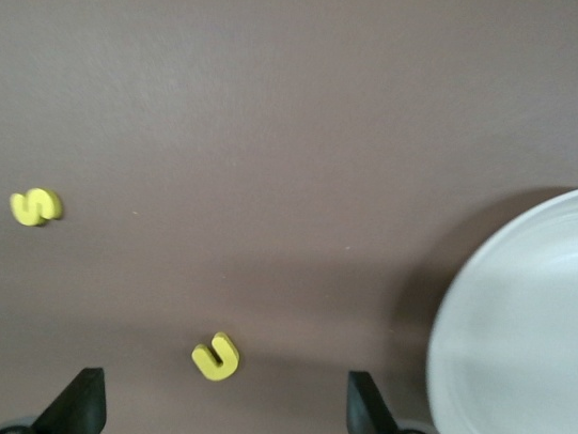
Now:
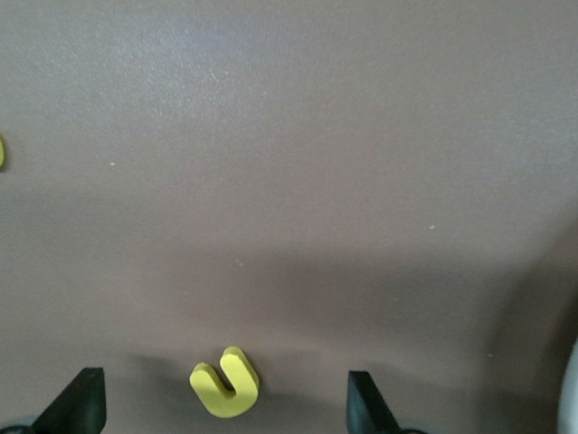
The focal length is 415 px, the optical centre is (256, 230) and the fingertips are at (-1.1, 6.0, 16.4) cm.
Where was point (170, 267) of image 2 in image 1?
[176, 280]
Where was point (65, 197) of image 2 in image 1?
[102, 235]
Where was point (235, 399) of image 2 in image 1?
[223, 367]
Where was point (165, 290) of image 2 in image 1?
[172, 295]
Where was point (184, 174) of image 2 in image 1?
[183, 218]
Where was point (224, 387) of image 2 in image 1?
[215, 360]
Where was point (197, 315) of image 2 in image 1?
[195, 312]
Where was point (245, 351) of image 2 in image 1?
[229, 334]
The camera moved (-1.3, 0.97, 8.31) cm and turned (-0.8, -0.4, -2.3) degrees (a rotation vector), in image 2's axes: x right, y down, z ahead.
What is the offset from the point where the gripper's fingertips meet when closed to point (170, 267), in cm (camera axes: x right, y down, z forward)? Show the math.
Same point in image 1: (176, 280)
Lens distortion: small
Without the rotation = (176, 280) rotated by (0.8, 0.4, 2.3) degrees = (177, 271)
Shift in x = 177 - 170 = 7 px, too small to triangulate
Depth: about 16.8 cm
Right of the camera = (x - centre x) * depth / focal length = (170 - 256) * 16.8 / 415 = -3.5 cm
Down from the camera = (y - centre y) * depth / focal length = (267 - 230) * 16.8 / 415 = 1.5 cm
Offset = (right, down, depth) - fingertips = (-3.5, 1.5, 16.8) - (-1.1, 6.0, 16.4) = (-2.4, -4.5, 0.4) cm
Between the fingers? no
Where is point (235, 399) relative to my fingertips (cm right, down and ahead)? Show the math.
Same point in image 1: (223, 367)
Lens distortion: small
Without the rotation = (223, 367) rotated by (0.8, 0.4, 2.3) degrees = (221, 359)
Shift in y = 359 - 399 = -40 px
Pixels from centre = 359 - 230 = 129 px
Depth = (focal length * move down - pixels from centre * move ahead) / shift = (415 * 0.97 - 129 * 8.31) / (-40) = (402.55 - 1071.99) / (-40) = -669.44 / (-40) = 16.7 cm
Right of the camera = (x - centre x) * depth / focal length = (235 - 256) * 16.7 / 415 = -0.8 cm
Down from the camera = (y - centre y) * depth / focal length = (399 - 230) * 16.7 / 415 = 6.8 cm
Offset = (right, down, depth) - fingertips = (-0.8, 6.8, 16.7) - (-1.1, 6.0, 16.4) = (0.3, 0.8, 0.3) cm
Between the fingers? yes
